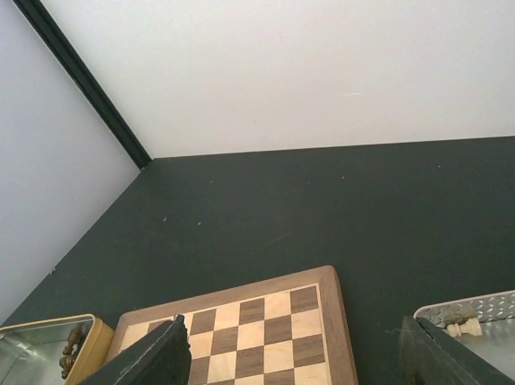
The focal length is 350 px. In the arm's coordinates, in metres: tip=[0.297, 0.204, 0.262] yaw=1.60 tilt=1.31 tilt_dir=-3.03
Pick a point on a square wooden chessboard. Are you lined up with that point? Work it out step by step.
Square wooden chessboard: pixel (270, 347)
Where the gripper would land, going straight down: below the picture
Error right in the picture ≈ -0.096 m
Error up in the picture ≈ 0.128 m
Picture right, in the arm's axes = (cos(yaw), sin(yaw)) = (cos(1.60), sin(1.60)) = (-0.029, 1.000)
Picture up, in the arm's axes = (-sin(yaw), cos(yaw)) = (-1.000, -0.029)
Move = error right × picture right + error up × picture up = -0.096 × (-0.029, 1.000) + 0.128 × (-1.000, -0.029) = (-0.125, -0.100) m
Target = tip + move = (0.297, 0.204) + (-0.125, -0.100) = (0.172, 0.104) m
Distance to move = √((-0.125)² + (-0.100)²) = 0.160 m
Lined up (within 0.02 m)? 0.160 ≥ 0.02, so no
